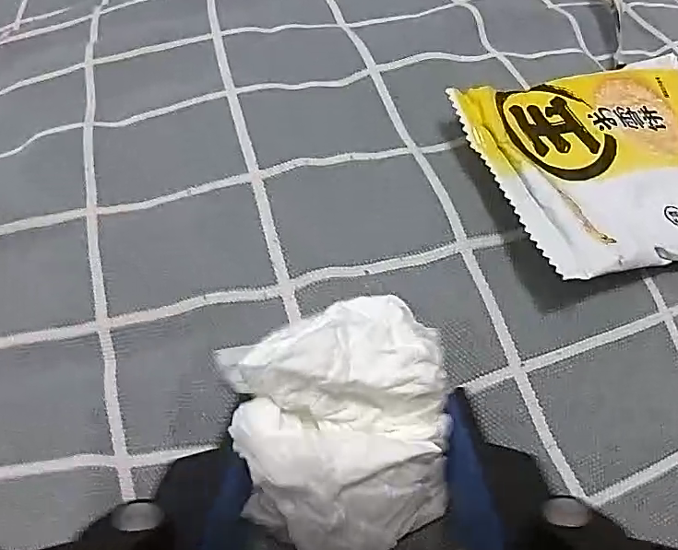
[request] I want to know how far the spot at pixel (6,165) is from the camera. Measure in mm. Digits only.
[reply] 164
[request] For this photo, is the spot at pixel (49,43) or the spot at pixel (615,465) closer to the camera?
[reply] spot at pixel (615,465)
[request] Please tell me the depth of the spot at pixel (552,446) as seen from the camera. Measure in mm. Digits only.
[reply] 118
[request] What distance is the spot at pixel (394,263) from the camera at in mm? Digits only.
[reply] 145
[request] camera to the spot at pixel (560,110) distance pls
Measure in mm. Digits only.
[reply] 171
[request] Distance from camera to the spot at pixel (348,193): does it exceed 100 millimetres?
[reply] Yes
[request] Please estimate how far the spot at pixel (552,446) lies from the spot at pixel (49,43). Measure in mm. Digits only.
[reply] 234
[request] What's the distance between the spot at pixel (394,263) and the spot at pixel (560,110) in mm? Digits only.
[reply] 82
